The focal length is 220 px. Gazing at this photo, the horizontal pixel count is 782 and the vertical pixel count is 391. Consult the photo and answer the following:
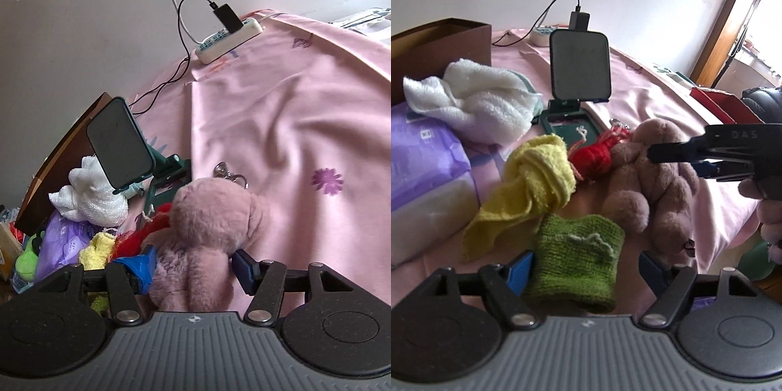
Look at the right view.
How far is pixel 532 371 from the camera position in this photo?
39mm

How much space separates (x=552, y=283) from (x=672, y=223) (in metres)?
0.107

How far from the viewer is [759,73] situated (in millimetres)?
1524

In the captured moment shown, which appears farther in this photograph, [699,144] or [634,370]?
[699,144]

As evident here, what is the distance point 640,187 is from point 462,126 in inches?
6.64

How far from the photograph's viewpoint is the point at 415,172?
116 mm

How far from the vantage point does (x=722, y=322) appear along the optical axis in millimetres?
50

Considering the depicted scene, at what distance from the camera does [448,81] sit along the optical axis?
0.173 m

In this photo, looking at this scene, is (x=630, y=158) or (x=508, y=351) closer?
(x=508, y=351)

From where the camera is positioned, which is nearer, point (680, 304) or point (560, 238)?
point (680, 304)

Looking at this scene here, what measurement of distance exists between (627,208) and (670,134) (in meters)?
0.098

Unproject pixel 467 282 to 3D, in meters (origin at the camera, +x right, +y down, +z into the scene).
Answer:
(-0.053, 0.038, 0.083)

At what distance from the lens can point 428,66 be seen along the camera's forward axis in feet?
0.572

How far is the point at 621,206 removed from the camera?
16.9 centimetres

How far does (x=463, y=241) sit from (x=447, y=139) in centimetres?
8.8

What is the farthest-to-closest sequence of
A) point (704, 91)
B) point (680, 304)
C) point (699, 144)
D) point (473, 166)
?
point (704, 91) → point (473, 166) → point (699, 144) → point (680, 304)

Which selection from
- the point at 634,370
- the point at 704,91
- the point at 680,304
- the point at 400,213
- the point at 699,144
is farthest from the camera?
the point at 704,91

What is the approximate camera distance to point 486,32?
0.676 feet

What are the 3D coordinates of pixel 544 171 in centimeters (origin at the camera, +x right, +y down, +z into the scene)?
(-2.9, -1.7, 15.5)

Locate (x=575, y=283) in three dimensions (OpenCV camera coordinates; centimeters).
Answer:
(-0.7, 4.9, 12.0)

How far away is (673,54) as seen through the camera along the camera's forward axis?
3.301 feet

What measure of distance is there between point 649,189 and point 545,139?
9.7 centimetres

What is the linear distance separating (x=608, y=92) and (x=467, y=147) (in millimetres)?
167
